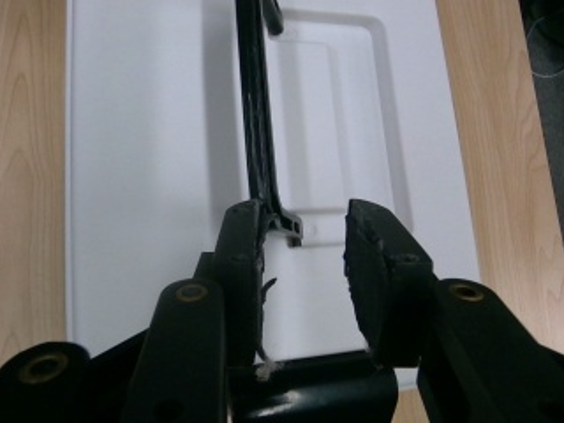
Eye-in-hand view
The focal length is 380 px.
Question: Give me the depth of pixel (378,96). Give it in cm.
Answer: It's about 18.6 cm away.

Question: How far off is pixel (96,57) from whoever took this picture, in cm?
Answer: It's about 15.1 cm away.

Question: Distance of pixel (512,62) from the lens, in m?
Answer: Close to 0.394 m.

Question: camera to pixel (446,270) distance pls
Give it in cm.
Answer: About 17.2 cm from the camera.

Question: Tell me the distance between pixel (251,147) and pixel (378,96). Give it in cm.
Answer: My estimate is 7.1 cm.

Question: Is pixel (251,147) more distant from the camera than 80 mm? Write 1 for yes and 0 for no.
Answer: 1

